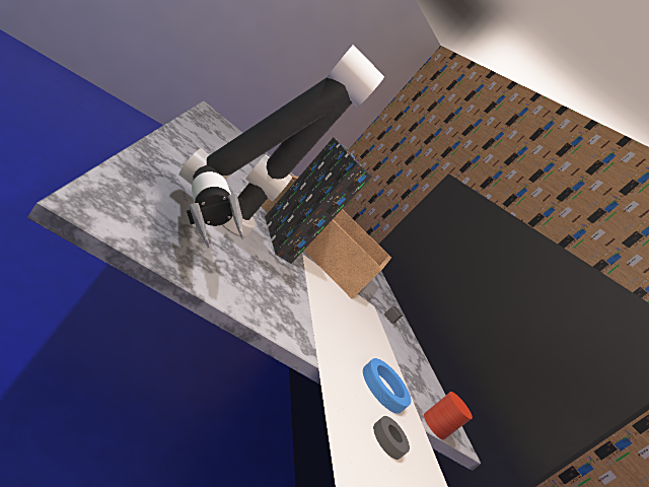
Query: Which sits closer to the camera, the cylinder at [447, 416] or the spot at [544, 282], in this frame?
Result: the cylinder at [447, 416]
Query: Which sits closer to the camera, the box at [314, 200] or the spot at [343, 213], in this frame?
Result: the box at [314, 200]
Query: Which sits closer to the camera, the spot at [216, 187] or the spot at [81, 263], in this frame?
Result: the spot at [216, 187]
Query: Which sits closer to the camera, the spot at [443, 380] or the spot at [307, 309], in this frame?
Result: the spot at [307, 309]
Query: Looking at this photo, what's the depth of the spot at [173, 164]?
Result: 87.8 cm
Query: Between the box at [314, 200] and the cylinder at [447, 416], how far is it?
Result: 54.3 cm
